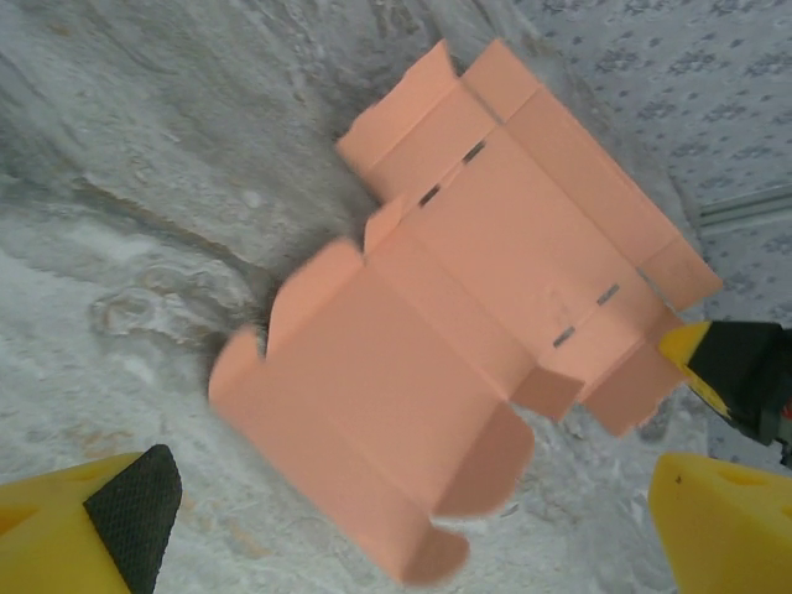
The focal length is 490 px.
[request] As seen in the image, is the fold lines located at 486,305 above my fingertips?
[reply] yes
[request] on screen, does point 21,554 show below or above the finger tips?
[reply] below
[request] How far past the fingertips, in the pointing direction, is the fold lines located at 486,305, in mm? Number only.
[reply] 256
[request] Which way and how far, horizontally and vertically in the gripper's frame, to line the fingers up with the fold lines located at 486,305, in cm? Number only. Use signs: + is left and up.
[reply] [-5.9, -8.9]
